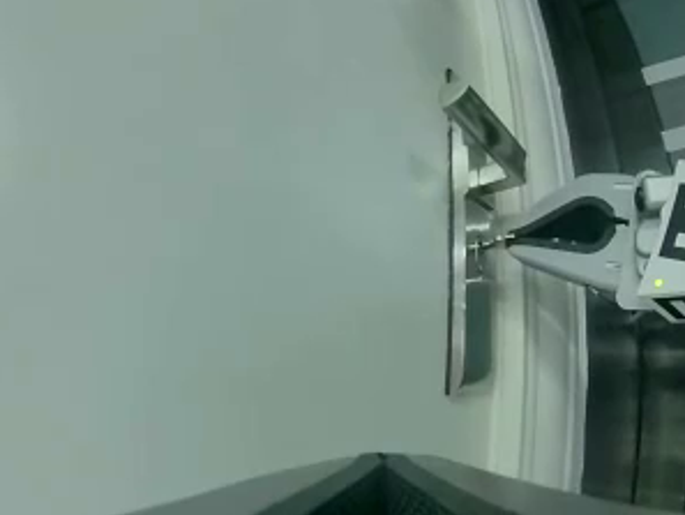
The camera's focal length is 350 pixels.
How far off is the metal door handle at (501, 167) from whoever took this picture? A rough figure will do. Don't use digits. Twenty-nine centimetres.
